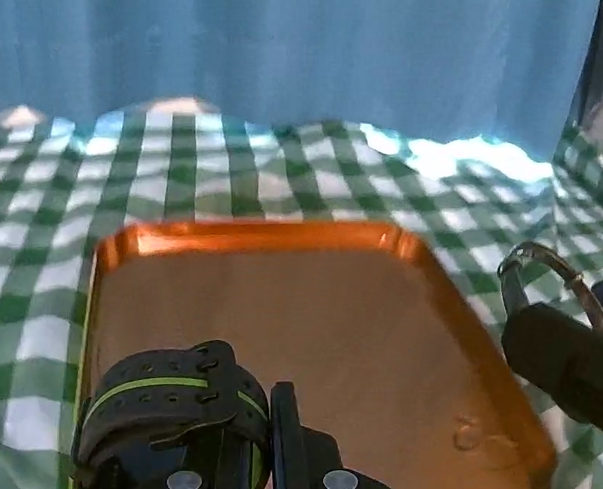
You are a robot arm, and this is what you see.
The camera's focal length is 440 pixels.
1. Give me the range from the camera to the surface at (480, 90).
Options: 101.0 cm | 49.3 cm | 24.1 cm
49.3 cm
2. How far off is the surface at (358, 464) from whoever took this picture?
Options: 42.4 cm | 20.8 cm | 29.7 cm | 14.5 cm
20.8 cm
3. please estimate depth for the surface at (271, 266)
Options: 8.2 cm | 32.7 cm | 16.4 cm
32.7 cm
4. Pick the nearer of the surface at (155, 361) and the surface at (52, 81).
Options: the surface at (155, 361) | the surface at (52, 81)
the surface at (155, 361)
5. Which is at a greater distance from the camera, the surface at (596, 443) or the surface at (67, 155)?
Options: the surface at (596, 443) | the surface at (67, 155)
the surface at (67, 155)
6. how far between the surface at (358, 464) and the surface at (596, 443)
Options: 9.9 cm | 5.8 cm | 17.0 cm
17.0 cm
